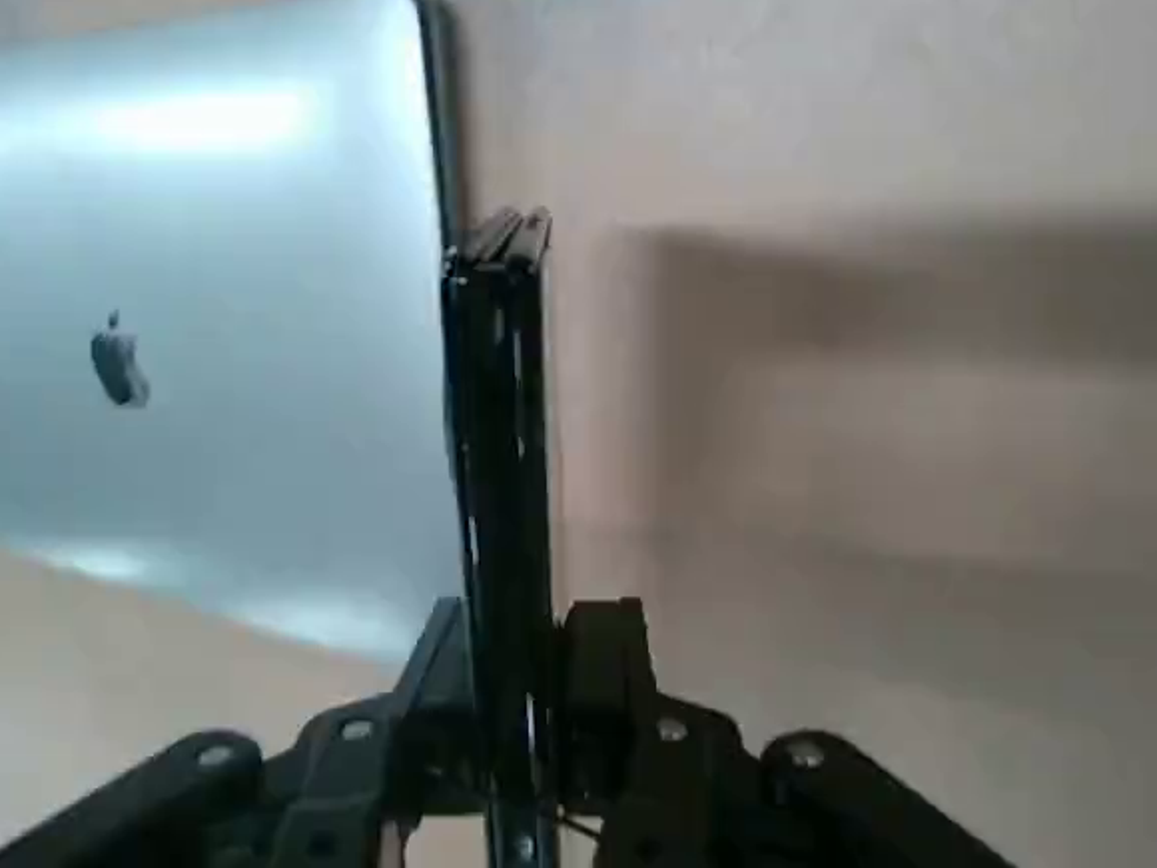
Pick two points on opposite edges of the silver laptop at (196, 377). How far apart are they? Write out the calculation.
Physical span ≈ 21.2 cm
Endpoints: (180, 25), (207, 607)
Span in the image = √((207 - 180)² + (607 - 25)²) = 583 px
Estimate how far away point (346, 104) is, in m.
0.208
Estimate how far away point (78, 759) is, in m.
0.398
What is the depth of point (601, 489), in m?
0.220
